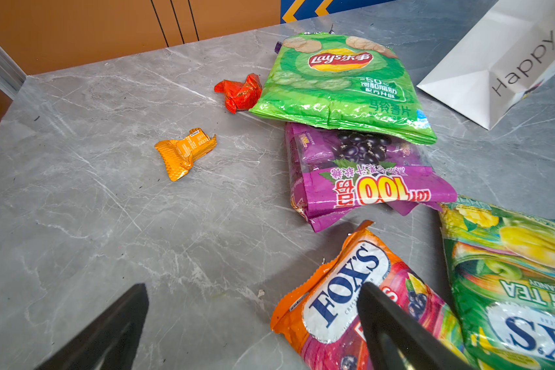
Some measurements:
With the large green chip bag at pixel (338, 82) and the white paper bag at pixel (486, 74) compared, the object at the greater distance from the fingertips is the white paper bag.
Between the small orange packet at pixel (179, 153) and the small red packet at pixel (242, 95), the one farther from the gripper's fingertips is the small red packet.
